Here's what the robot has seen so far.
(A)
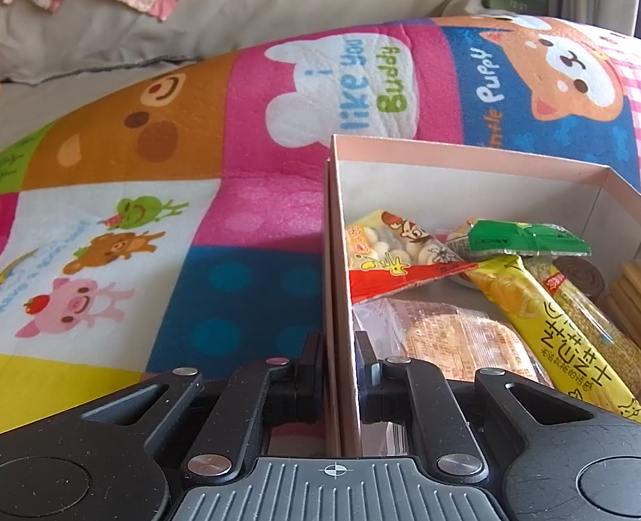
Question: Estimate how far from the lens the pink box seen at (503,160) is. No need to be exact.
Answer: 235 mm.

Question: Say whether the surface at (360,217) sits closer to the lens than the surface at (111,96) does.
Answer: Yes.

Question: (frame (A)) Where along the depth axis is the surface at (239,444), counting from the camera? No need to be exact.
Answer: 66 mm.

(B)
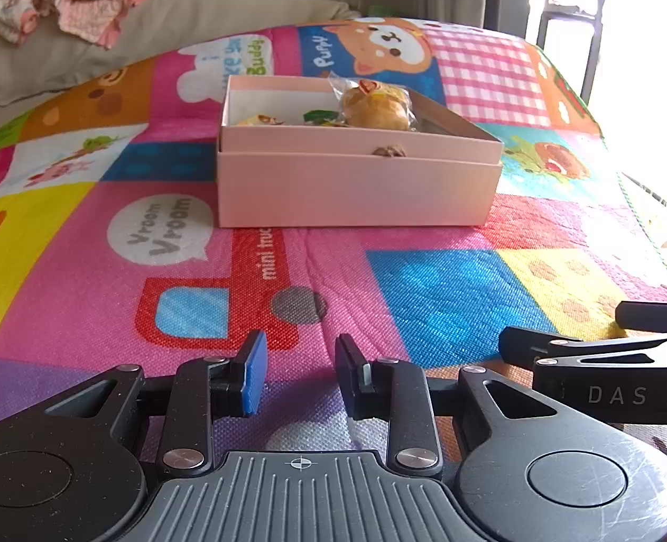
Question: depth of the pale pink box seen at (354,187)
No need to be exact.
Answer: 243 mm.

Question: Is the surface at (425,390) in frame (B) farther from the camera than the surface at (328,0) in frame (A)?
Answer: No.

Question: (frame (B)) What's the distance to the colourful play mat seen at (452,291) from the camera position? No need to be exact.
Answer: 223 mm.

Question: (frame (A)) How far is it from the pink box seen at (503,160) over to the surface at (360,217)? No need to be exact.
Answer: 95 mm.

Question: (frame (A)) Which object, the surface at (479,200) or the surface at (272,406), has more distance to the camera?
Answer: The surface at (479,200).

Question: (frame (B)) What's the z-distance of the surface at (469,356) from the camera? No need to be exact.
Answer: 182 mm.

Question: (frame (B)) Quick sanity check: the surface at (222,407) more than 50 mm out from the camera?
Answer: Yes.

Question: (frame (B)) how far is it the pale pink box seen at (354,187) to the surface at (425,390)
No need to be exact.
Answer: 174 mm.

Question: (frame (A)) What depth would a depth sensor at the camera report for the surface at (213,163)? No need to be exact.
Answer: 327 mm.

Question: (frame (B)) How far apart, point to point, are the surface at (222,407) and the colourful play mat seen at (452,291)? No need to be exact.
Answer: 161 mm.

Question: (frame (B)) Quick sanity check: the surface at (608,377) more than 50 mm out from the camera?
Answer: Yes.

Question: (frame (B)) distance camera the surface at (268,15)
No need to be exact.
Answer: 946 mm.

